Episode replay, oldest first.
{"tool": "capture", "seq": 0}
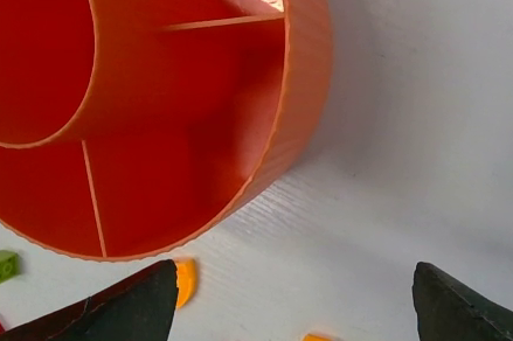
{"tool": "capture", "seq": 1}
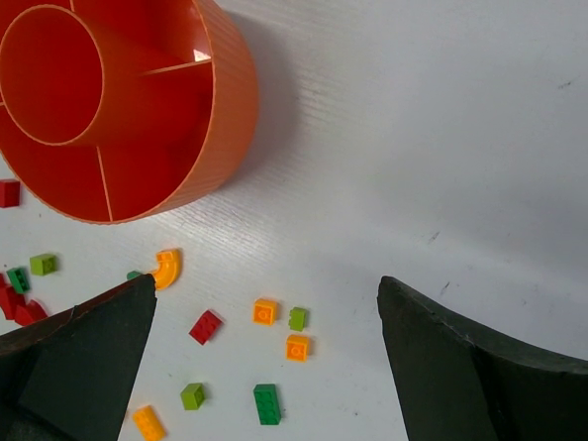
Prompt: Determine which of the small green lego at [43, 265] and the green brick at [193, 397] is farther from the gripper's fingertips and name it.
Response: the small green lego

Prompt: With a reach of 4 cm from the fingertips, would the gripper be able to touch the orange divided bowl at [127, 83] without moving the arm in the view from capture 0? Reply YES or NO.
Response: NO

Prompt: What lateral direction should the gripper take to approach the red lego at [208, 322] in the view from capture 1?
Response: left

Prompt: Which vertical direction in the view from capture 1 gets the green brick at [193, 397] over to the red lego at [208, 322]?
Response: up

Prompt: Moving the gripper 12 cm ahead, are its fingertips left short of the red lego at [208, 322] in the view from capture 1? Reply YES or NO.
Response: NO

